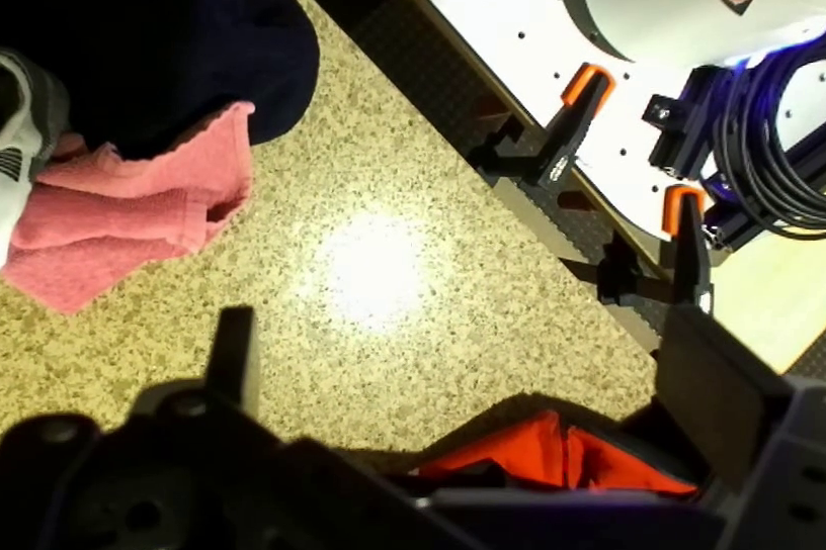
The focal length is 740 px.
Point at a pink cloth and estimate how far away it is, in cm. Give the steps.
Location: (118, 214)
Opposite edges: (9, 254), (247, 135)
Apparent span = √((247 − 9)² + (254 − 135)²) = 266 px
Real span ≈ 16.7 cm
Depth = focal length × real span / apparent span = 740 × 16.7 / 266 = 46.5 cm
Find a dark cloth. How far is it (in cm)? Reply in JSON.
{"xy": [141, 5], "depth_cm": 41.2}
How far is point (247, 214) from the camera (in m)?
0.52
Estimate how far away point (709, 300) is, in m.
0.55
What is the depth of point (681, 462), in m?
0.53
